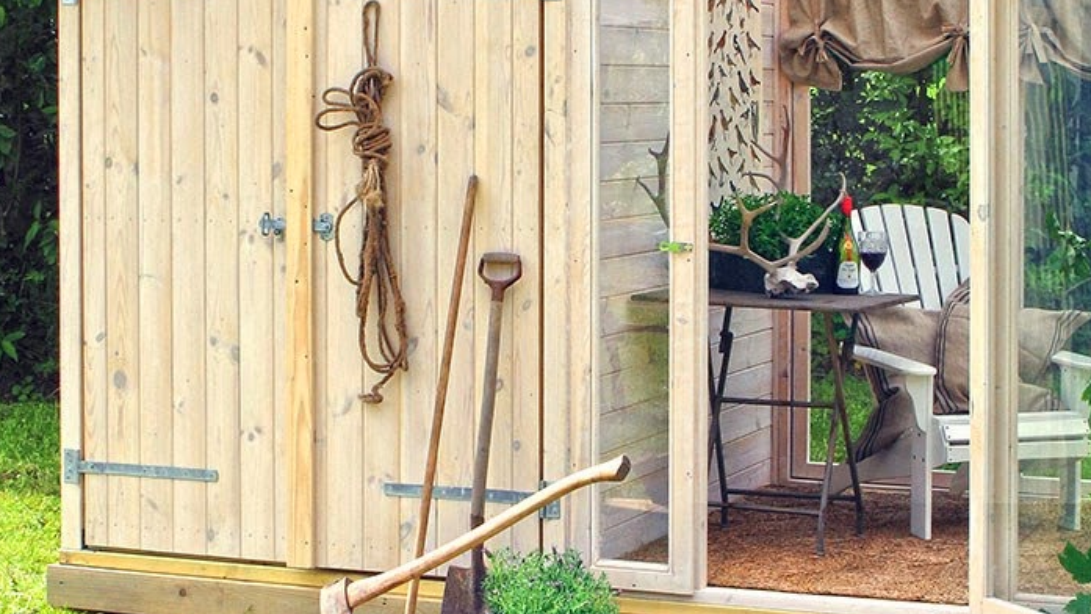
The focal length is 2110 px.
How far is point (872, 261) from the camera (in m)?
7.648
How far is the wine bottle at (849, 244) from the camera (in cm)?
726.2
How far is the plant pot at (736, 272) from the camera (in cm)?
720.3
